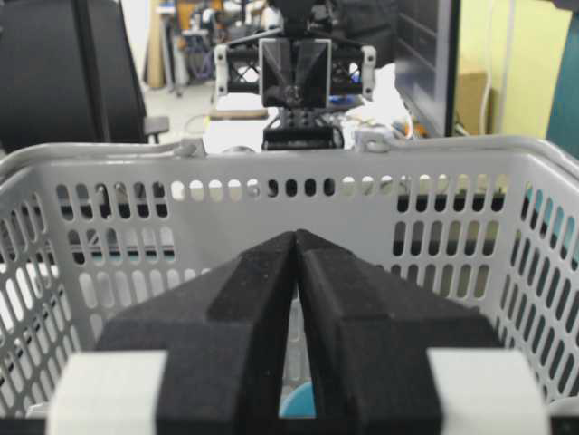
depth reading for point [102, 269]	47.2 cm.
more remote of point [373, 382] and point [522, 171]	Point [522, 171].
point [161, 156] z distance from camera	43.4 cm.
